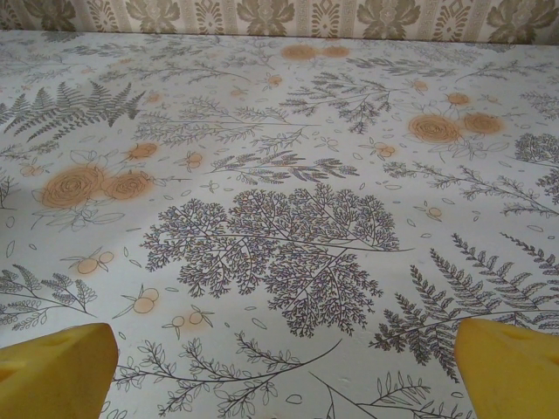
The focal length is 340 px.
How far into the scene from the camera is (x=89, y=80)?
1.157 feet

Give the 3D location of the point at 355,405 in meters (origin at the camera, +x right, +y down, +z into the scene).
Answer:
(0.032, 0.086, 0.148)

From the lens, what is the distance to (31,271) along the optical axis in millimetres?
199

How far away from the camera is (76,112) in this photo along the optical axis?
313mm

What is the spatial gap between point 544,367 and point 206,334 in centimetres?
14.2

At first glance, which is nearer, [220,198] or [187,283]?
[187,283]

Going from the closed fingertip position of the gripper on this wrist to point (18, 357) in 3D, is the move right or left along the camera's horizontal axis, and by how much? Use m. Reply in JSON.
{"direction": "left", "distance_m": 0.058}

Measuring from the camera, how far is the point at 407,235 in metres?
0.208

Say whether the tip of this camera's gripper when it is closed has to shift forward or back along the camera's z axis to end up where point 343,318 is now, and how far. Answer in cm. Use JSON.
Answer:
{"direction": "forward", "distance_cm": 8.1}

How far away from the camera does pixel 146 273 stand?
196 mm

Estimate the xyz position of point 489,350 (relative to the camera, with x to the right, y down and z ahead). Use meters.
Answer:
(0.049, 0.033, 0.080)

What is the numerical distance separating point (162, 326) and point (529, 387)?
0.156 meters

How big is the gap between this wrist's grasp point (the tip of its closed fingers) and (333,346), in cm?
8.2

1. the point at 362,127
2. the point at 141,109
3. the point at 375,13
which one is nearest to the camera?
the point at 362,127

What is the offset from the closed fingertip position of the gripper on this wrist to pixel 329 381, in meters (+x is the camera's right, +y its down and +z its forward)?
(0.021, 0.043, 0.062)

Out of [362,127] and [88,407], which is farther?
[362,127]

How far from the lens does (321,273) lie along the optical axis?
0.192 meters

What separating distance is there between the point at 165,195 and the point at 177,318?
94 millimetres

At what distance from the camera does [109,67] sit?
371 millimetres

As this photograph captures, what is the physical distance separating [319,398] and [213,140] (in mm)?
202

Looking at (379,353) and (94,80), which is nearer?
(379,353)

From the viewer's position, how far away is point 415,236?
208mm

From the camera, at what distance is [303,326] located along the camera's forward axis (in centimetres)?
17.3

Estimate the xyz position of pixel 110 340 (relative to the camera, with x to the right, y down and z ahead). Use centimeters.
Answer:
(-4.7, 3.6, 9.2)

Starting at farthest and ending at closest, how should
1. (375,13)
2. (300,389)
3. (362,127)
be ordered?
(375,13) → (362,127) → (300,389)

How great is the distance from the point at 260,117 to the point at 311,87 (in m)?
0.067

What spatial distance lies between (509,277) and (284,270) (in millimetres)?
125
